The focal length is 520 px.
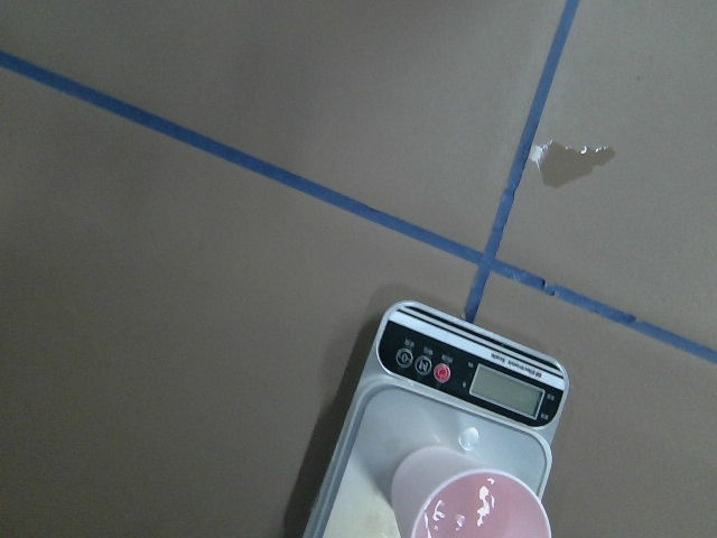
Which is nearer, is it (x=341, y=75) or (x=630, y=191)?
(x=341, y=75)

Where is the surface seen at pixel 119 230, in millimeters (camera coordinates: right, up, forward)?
(-162, 28, 353)

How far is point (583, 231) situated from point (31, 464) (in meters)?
0.424

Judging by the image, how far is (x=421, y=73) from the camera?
1.279 feet

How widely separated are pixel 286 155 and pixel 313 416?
0.186 metres

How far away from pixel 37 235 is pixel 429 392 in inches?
11.10

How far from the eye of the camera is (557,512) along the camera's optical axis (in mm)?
396

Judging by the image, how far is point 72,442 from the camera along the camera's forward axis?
34.2 cm

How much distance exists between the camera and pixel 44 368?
0.342 meters

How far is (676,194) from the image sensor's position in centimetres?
42.1

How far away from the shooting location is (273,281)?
14.46 inches

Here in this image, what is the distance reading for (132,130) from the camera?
1.168 ft

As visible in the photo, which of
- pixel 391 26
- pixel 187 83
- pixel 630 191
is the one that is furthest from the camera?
pixel 630 191

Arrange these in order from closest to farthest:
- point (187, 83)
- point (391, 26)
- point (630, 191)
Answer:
point (187, 83) < point (391, 26) < point (630, 191)

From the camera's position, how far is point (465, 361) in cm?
36.8

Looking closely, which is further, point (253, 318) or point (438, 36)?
point (438, 36)

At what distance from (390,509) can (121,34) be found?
371 mm

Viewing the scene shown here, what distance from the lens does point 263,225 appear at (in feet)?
1.207

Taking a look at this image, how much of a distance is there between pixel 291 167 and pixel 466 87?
146 millimetres

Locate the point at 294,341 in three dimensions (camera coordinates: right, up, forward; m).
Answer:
(-0.046, -0.049, 0.368)

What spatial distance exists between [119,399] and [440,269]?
0.241 m

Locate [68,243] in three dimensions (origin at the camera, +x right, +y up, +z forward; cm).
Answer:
(-19.4, 1.9, 34.8)

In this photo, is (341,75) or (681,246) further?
(681,246)
